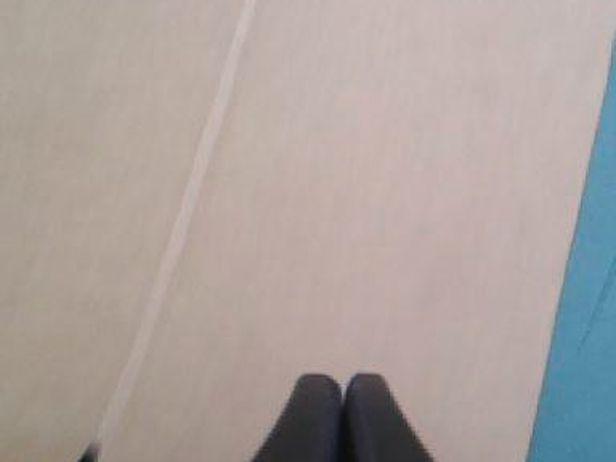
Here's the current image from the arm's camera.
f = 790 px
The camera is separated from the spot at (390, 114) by 21.9 cm.
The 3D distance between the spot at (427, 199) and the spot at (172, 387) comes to 8.3 cm.
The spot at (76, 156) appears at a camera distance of 22.4 cm.
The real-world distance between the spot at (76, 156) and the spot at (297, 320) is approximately 7.8 cm.
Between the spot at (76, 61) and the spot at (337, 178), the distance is 8.4 cm.
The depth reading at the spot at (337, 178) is 21.6 cm.
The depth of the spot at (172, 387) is 20.6 cm.
